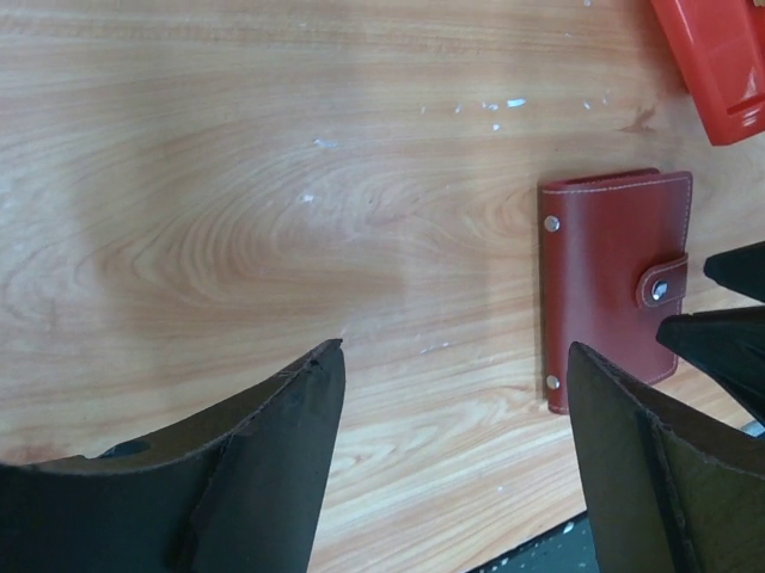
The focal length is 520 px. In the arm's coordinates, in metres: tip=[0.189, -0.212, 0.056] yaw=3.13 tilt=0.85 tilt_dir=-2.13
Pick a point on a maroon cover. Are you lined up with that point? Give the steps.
Maroon cover: pixel (612, 215)
Going straight down, the gripper lands at: (383, 314)
Offset right in the image ≈ 0.098 m
Offset up in the image ≈ 0.036 m
Image right, in the arm's axes = (cos(yaw), sin(yaw)) = (cos(3.13), sin(3.13)) = (-1.000, 0.012)
Image up, in the arm's axes = (-sin(yaw), cos(yaw)) = (-0.012, -1.000)
Move = offset right × image right + offset up × image up = 0.098 × (-1.000, 0.012) + 0.036 × (-0.012, -1.000) = (-0.098, -0.035) m
New position = tip + move = (0.189, -0.212) + (-0.098, -0.035) = (0.091, -0.247) m
Distance to move = √((-0.098)² + (-0.035)²) = 0.104 m
Lined up (within 0.02 m)? 0.104 ≥ 0.02, so no
